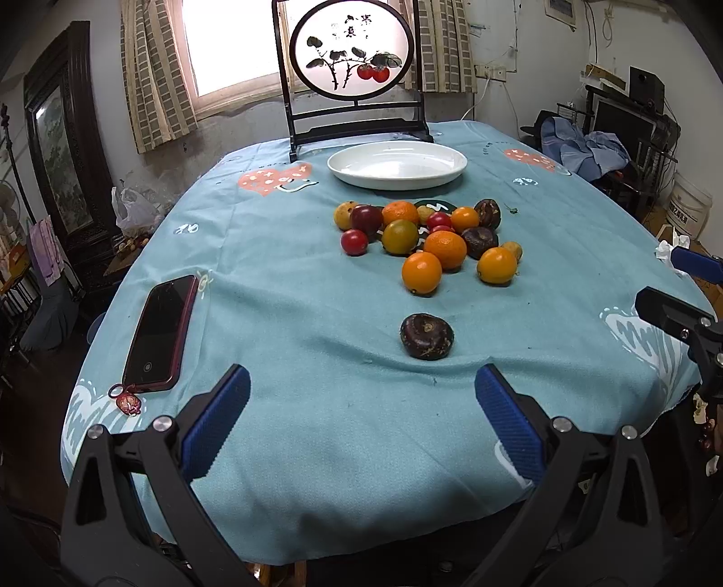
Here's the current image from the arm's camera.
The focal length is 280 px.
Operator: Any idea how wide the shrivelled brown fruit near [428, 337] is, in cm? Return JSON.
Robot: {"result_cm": 4.1}
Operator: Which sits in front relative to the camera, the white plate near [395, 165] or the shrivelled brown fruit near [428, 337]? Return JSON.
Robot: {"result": "shrivelled brown fruit"}
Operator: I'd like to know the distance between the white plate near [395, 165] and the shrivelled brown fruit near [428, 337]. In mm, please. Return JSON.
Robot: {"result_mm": 412}
